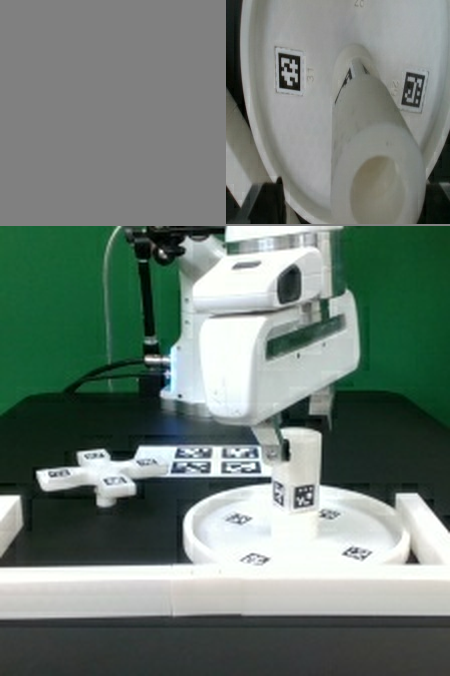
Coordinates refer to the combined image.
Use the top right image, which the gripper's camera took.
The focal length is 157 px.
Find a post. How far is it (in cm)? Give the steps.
Position in the image: (376, 150)
Opposite edges: (333, 141), (414, 141)
Size in pixels = 414 − 333 = 81 px
Real size ≈ 3.8 cm
Distance from the camera = focal length × real size ÷ size in pixels = 157 × 3.8 ÷ 81 = 7.4 cm
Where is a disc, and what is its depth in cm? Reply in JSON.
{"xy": [316, 120], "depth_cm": 16.5}
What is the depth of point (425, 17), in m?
0.149
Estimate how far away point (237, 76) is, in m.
0.155
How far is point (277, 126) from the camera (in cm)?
16.4
